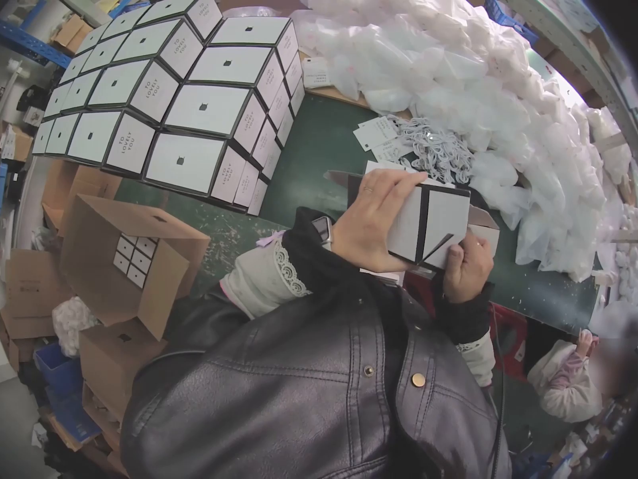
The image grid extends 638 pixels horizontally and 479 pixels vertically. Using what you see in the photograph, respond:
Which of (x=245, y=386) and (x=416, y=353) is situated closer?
(x=245, y=386)

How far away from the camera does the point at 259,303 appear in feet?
0.935

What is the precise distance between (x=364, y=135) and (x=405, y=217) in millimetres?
400

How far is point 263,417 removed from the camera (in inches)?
5.22

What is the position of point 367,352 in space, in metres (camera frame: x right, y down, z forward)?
(0.046, 0.100, 0.201)

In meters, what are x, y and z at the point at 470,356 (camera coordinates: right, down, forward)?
(0.214, 0.158, 0.264)

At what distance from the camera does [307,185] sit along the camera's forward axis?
57.9 cm

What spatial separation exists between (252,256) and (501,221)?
0.691m

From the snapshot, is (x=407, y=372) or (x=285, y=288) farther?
(x=285, y=288)

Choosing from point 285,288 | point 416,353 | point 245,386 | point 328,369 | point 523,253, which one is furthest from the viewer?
point 523,253

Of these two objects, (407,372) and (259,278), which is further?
(259,278)

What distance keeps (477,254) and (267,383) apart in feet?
0.850

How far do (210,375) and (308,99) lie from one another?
63.7 centimetres

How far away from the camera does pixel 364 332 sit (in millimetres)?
220

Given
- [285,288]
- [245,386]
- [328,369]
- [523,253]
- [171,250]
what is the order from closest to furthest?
[245,386]
[328,369]
[285,288]
[523,253]
[171,250]

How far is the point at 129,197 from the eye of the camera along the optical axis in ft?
4.317

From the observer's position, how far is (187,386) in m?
0.131

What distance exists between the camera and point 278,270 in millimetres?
281

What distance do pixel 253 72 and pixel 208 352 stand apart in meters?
0.381

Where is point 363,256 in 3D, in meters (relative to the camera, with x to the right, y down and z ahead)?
(0.050, 0.019, 0.270)

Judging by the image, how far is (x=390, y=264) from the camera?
0.879ft

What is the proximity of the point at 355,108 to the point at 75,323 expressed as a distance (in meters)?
2.105

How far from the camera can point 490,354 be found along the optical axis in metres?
0.271
